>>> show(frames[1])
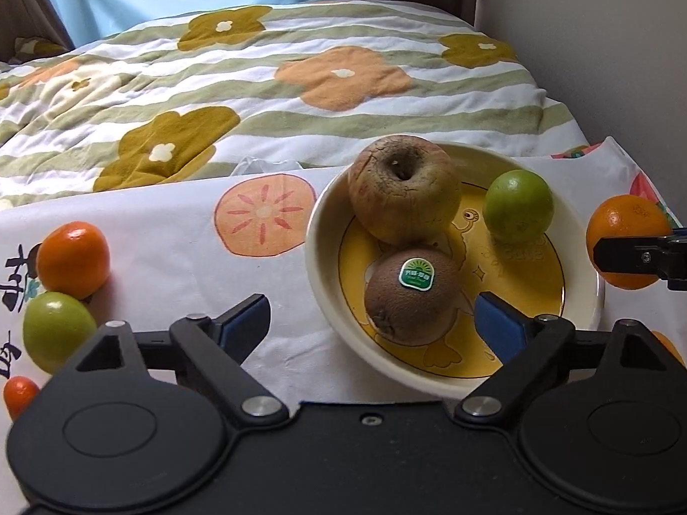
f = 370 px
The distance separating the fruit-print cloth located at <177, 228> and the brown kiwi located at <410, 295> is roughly 19 cm.
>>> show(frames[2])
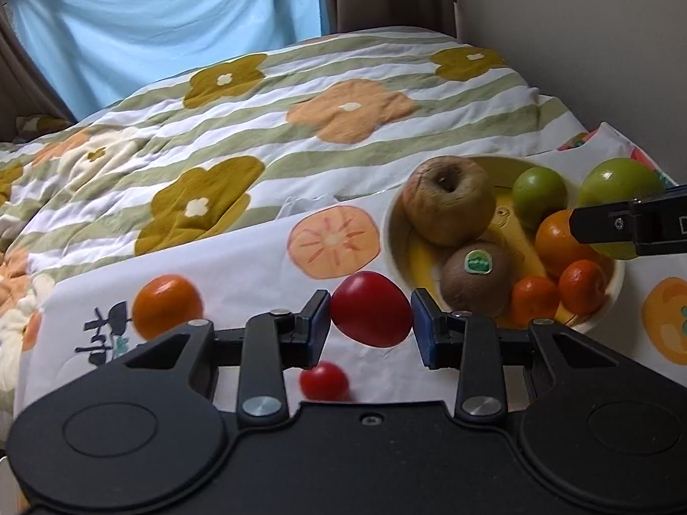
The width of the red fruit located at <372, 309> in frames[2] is 3 cm.
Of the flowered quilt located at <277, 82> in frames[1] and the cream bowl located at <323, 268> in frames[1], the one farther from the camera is the flowered quilt.
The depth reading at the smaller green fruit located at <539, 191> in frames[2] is 29 cm.
